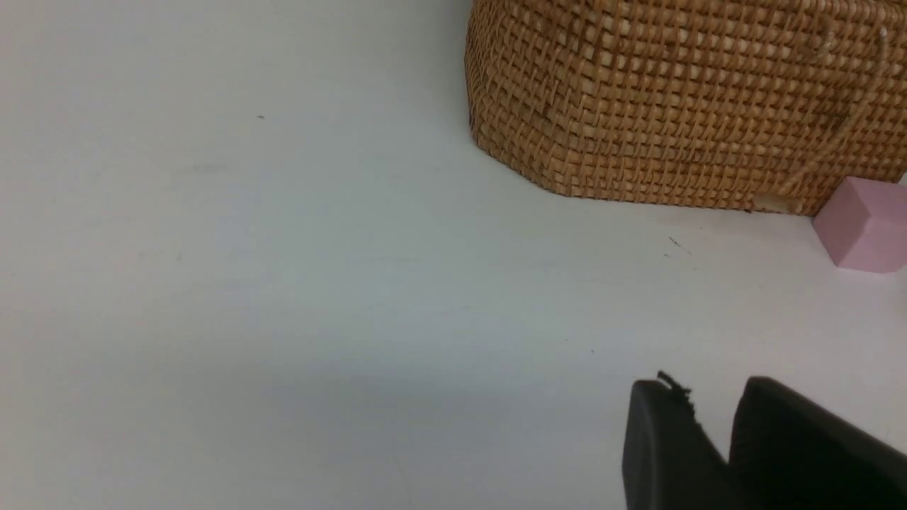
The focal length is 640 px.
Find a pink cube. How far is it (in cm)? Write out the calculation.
Pixel: (861, 220)
Edge pixels: (860, 178), (860, 269)
Apparent size = 269 - 178 = 91 px
True size ≈ 4.7 cm
Distance from the camera = focal length · true size / apparent size = 640 · 4.7 / 91 = 33.1 cm
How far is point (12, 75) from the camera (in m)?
0.323
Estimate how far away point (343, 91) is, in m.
0.367
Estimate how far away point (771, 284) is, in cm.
31.6
